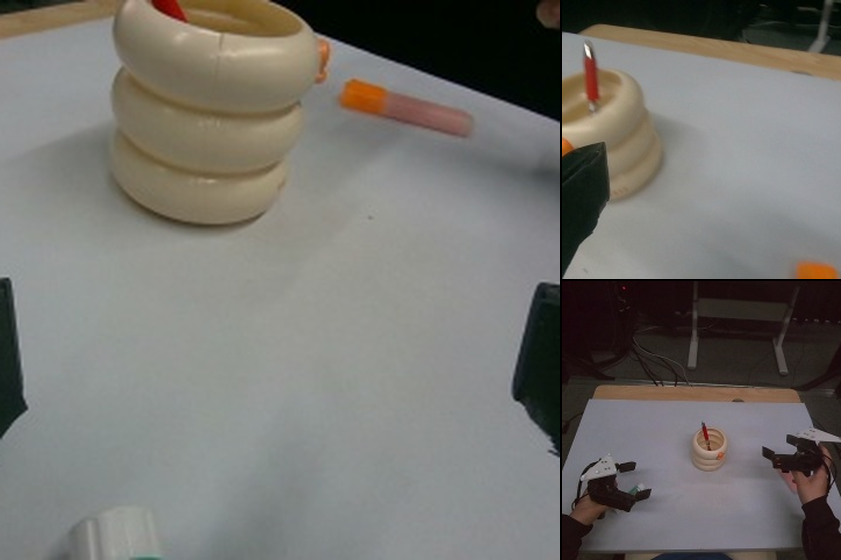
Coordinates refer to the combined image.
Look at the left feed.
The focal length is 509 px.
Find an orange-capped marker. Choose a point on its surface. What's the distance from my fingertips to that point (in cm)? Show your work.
Where the fingertips would meet: at (262, 314), depth ≈ 11.4 cm
Orange-capped marker: at (405, 108), depth ≈ 43.6 cm
Forward = object depth − fingertip depth = 43.6 − 11.4 = 32.2 cm
Right of the fingertips ≈ 15.1 cm
Down from the fingertips ≈ -15.6 cm
Distance = √(forward² + right² + down²) = √(32.2² + 15.1² + (-15.6)²) = 38.8 cm
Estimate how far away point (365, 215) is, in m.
0.317
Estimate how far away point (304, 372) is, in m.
0.215
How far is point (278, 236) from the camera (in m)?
0.284
